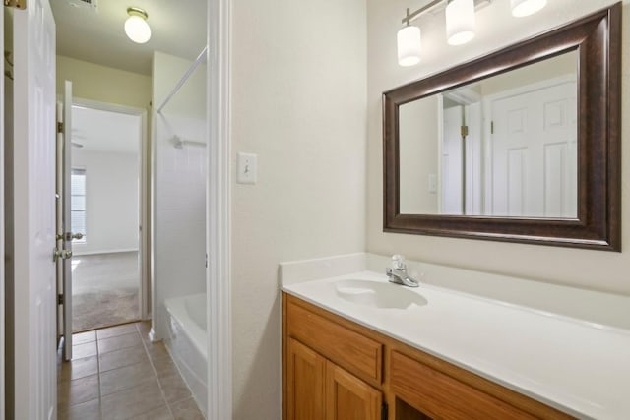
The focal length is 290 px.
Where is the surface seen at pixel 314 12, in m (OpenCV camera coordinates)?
(0.00, -0.96, 1.42)

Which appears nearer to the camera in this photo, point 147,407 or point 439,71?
point 439,71

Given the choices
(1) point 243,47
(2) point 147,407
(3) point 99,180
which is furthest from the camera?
(3) point 99,180

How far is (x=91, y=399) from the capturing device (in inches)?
68.2

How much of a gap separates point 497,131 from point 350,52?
2.82ft

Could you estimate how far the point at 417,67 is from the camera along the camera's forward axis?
1389 millimetres

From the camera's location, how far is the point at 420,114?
1.42m

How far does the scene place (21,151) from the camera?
956 millimetres

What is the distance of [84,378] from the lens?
1.94 metres

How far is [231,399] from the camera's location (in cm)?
119

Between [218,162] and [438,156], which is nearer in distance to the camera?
[218,162]

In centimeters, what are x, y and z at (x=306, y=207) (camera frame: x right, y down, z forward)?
(-4, -1, 139)

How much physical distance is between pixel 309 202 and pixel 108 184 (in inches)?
293

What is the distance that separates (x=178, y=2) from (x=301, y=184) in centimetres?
166

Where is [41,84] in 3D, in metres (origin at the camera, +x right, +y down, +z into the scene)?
(-1.11, -0.51, 1.19)

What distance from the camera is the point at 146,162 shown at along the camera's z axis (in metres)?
2.96

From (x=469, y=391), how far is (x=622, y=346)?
0.46 meters

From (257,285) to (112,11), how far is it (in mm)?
2229

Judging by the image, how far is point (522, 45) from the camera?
1.05m

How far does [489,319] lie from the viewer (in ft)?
3.07

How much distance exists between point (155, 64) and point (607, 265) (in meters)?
3.25

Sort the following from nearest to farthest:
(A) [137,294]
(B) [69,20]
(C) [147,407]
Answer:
1. (C) [147,407]
2. (B) [69,20]
3. (A) [137,294]
